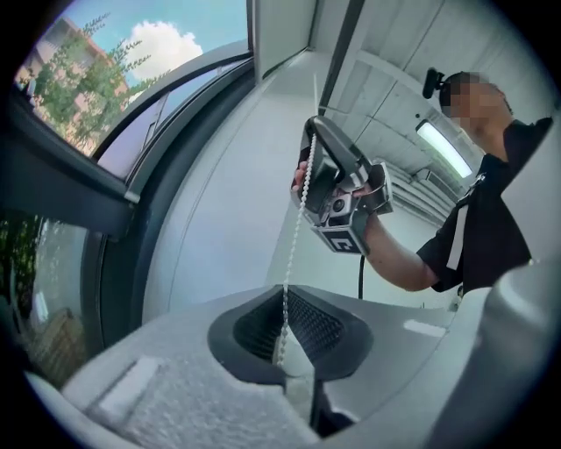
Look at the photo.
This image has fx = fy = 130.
the point at (304,241) depth from viewpoint (millimetres) ... 1556
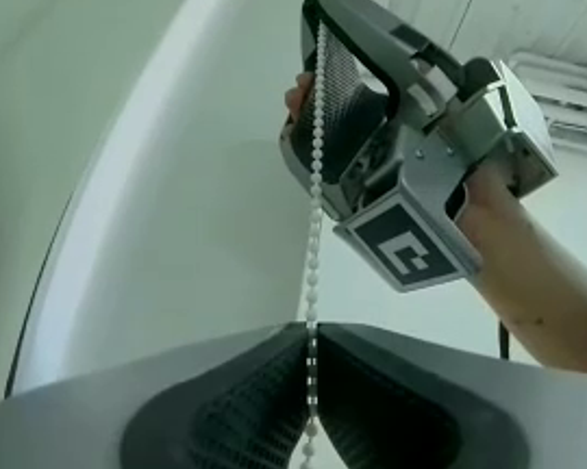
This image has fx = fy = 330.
the point at (431,229) depth from viewpoint (millimetres) ... 135
